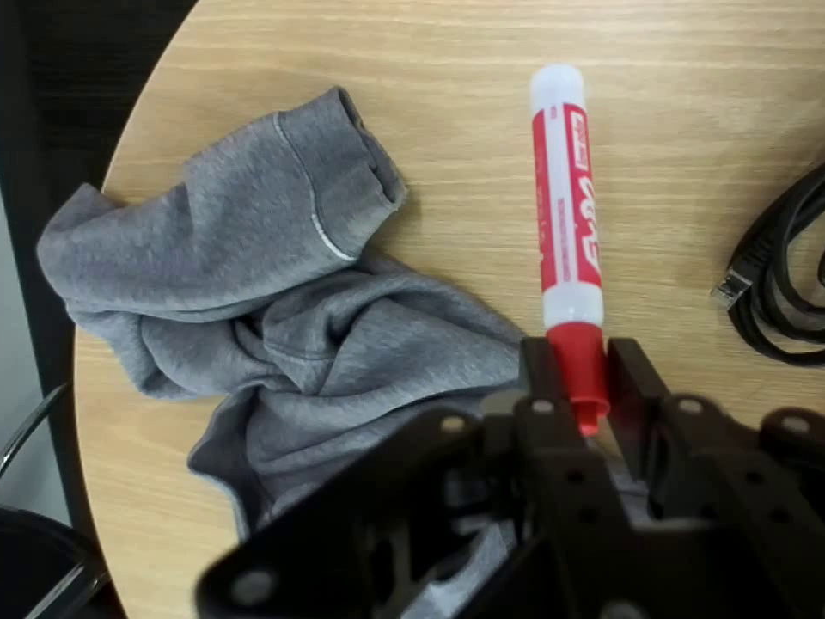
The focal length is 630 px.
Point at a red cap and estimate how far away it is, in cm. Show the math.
Location: (574, 338)
Edge pixels: (570, 322), (602, 415)
Size in pixels = √((602 − 570)² + (415 − 322)²) = 98 px
Real size ≈ 2.5 cm
Depth = focal length × real size ÷ size in pixels = 630 × 2.5 ÷ 98 = 16.1 cm
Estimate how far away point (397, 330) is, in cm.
32.4
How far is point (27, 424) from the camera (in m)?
1.24
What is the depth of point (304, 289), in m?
0.35
